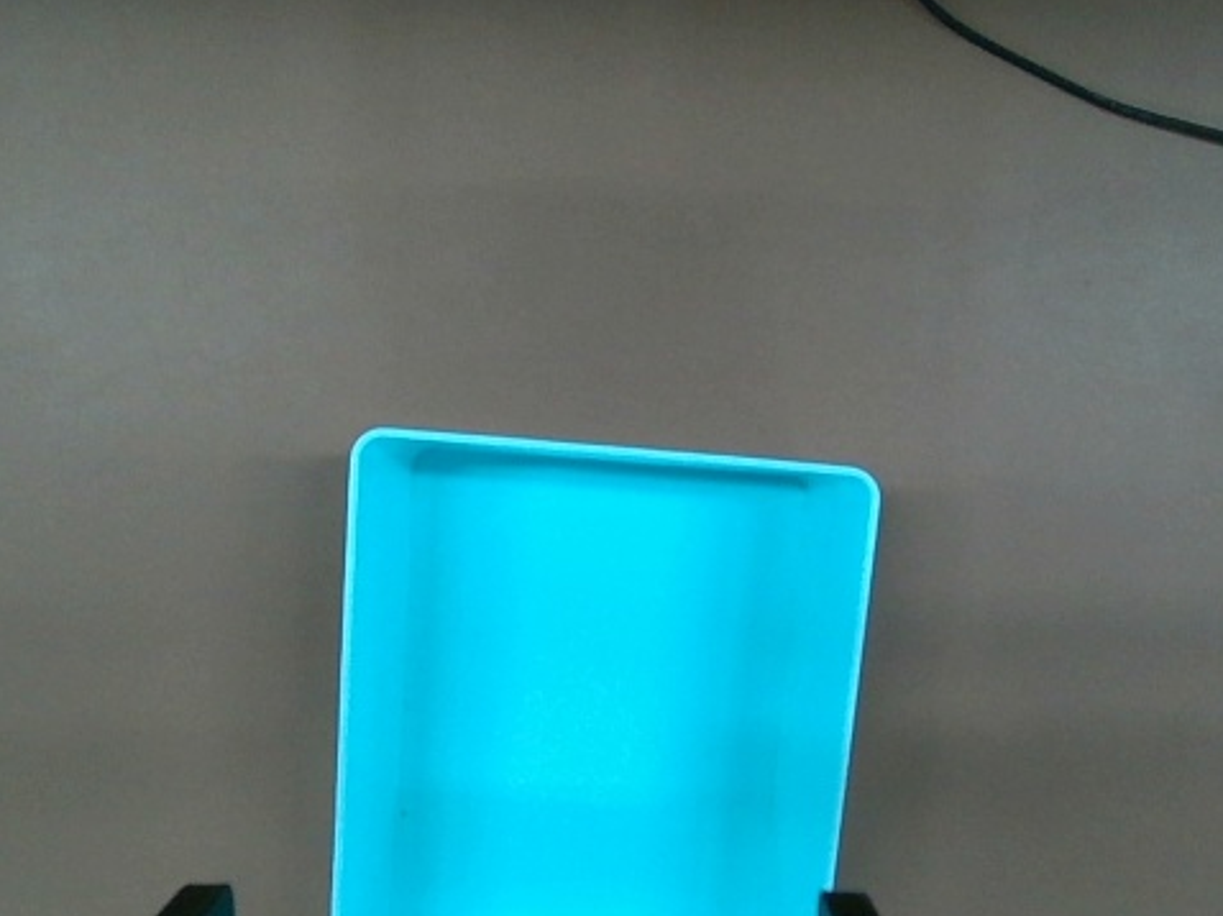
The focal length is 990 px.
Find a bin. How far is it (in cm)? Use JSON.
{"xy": [599, 763], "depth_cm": 52.7}
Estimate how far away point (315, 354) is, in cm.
49.5
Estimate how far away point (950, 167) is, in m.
0.483
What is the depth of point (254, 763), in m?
0.526
